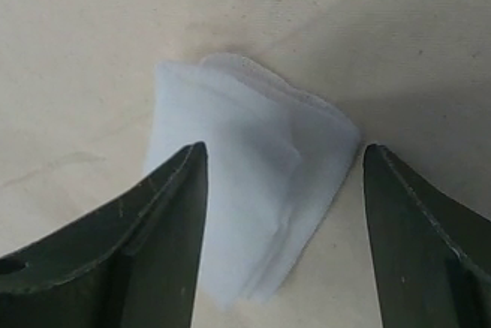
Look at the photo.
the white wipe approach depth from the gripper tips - 0.9 cm
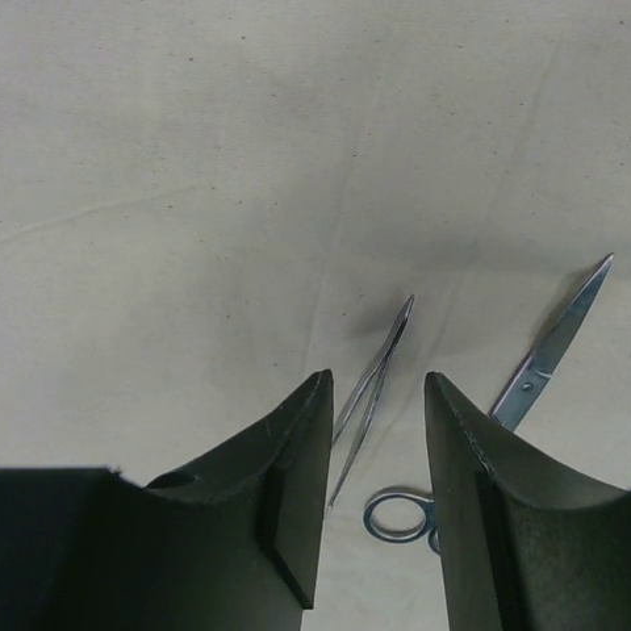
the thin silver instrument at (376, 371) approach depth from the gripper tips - 1.4 cm
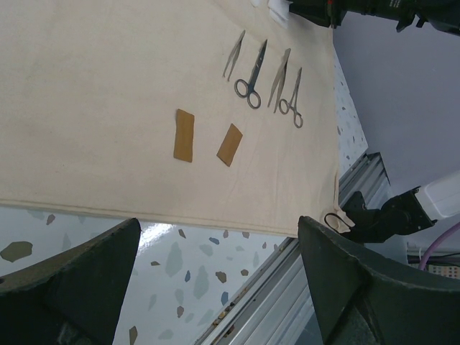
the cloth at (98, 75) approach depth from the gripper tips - 17.0 cm
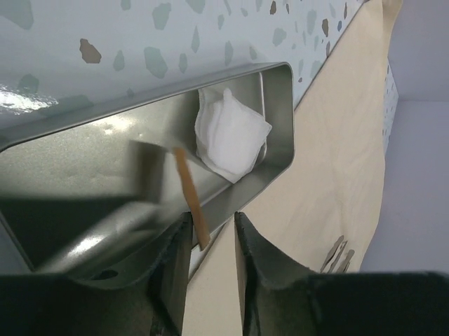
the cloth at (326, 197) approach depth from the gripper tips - 16.5 cm
